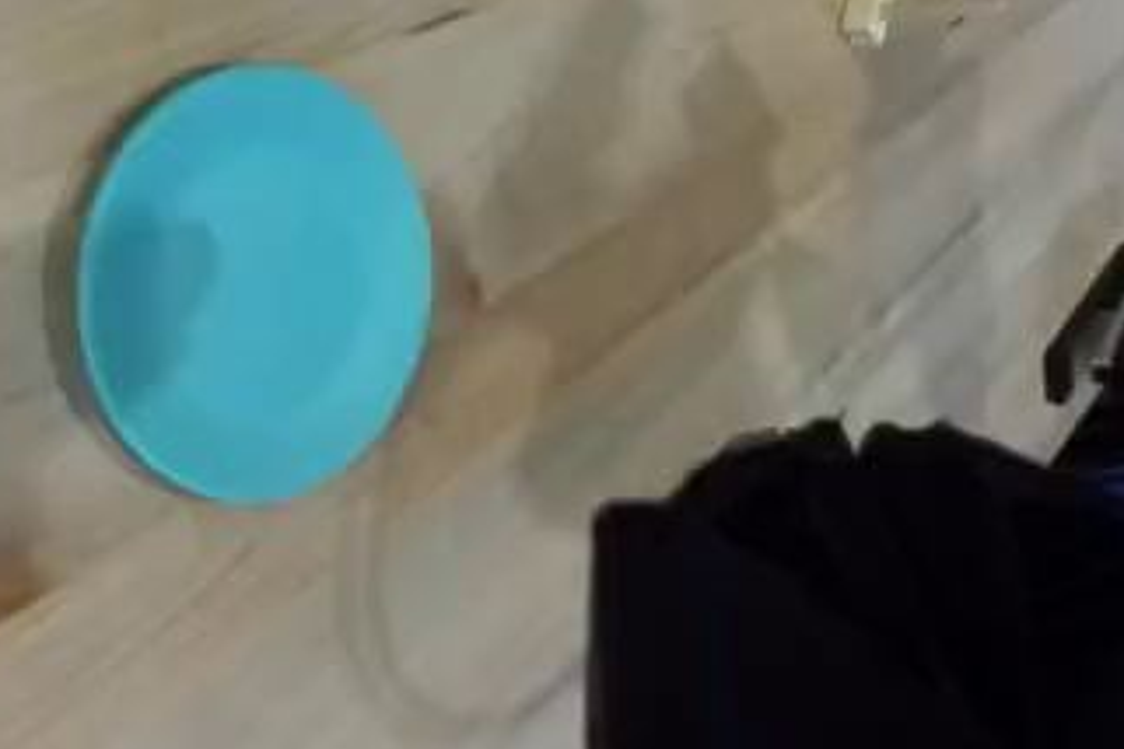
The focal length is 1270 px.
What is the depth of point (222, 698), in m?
0.35
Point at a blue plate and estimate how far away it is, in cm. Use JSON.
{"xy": [257, 236], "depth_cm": 33.6}
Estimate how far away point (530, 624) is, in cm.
45.5
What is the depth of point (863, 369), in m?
0.65
